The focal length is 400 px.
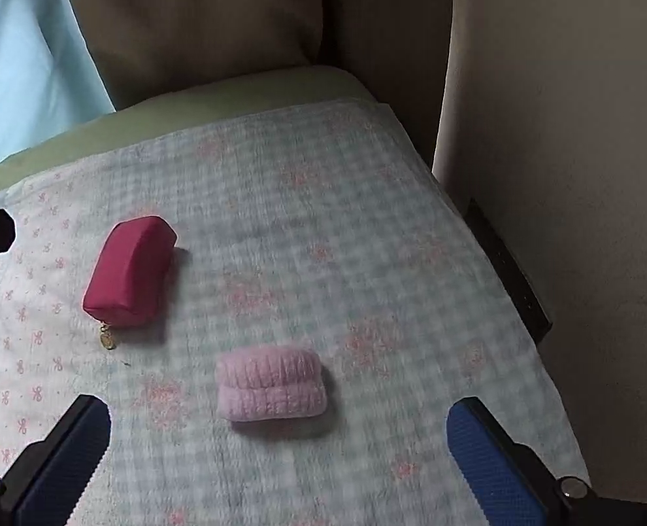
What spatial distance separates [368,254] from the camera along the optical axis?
0.365 meters

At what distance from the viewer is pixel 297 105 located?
50.4 centimetres

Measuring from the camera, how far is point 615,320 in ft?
1.213

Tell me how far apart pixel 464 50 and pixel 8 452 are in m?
0.772

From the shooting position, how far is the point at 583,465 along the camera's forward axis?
0.230m

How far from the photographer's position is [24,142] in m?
0.724

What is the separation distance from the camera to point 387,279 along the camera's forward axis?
34.8cm

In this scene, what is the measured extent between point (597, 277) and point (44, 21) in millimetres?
1011

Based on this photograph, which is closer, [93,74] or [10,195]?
[10,195]

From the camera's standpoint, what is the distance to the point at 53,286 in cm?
36.0

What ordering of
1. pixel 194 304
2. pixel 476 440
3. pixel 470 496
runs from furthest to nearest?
pixel 194 304 → pixel 470 496 → pixel 476 440

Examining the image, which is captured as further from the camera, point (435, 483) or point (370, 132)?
point (370, 132)

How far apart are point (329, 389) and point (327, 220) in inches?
6.55

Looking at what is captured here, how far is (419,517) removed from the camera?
0.773ft

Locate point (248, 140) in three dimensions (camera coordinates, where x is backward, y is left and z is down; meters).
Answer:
(-0.462, 0.088, -0.149)

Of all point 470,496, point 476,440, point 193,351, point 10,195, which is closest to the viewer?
point 476,440

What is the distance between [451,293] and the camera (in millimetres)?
334

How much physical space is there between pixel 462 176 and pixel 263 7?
0.423m

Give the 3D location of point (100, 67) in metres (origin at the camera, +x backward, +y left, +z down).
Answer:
(-0.531, 0.356, -0.334)

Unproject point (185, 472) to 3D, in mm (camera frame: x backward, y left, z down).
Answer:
(-261, 102, 159)

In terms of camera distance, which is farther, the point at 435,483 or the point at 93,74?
the point at 93,74

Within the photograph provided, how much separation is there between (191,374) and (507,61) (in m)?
0.526

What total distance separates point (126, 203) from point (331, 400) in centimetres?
32.0
